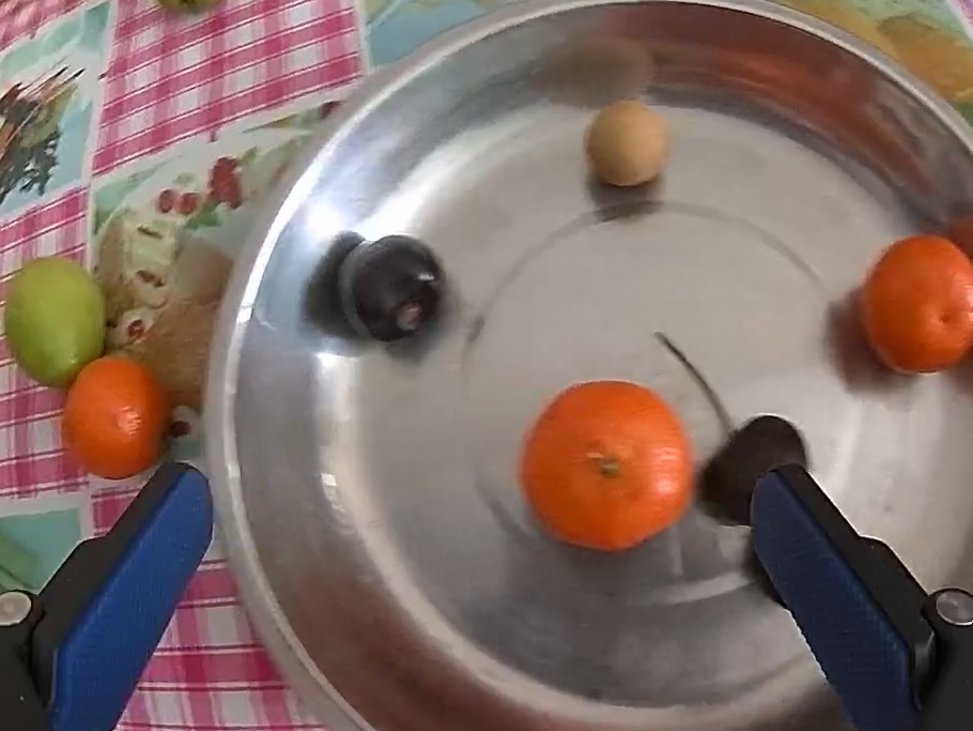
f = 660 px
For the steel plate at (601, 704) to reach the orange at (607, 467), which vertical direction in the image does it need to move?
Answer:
Up
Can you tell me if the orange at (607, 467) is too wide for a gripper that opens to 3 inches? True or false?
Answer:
False
